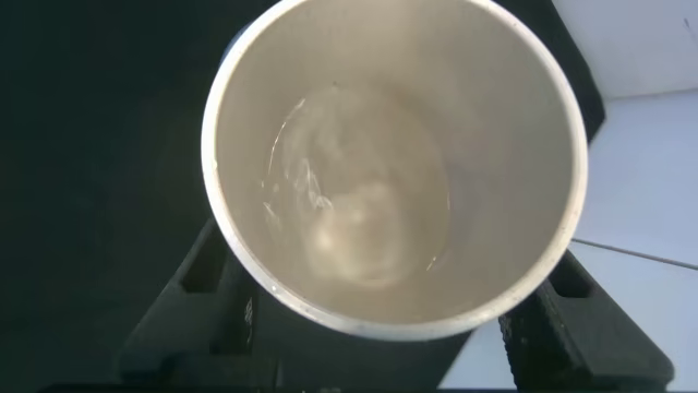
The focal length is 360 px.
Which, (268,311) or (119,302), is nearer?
(119,302)

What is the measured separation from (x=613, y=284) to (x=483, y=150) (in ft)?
1.035

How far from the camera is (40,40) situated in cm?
20.0

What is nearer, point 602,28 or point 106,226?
point 106,226

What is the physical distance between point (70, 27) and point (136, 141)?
7.2 centimetres

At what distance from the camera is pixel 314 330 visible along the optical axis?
30.2 centimetres

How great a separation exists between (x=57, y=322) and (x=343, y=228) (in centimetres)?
20.8

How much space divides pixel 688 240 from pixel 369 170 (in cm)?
34.3

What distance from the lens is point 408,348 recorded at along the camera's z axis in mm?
352

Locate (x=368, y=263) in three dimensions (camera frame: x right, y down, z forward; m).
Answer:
(0.007, 0.022, 0.122)

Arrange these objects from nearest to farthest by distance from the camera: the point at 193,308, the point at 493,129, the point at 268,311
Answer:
the point at 193,308, the point at 493,129, the point at 268,311

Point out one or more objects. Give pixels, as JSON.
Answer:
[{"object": "water", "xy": [361, 218]}]

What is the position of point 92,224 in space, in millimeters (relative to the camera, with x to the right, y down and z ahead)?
(-160, 15, 221)

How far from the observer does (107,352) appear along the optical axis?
230 mm

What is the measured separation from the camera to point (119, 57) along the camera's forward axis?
0.715 feet

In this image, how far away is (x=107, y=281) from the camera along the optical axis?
0.752ft

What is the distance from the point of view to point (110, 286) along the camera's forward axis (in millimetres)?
230

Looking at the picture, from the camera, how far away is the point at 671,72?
0.375m
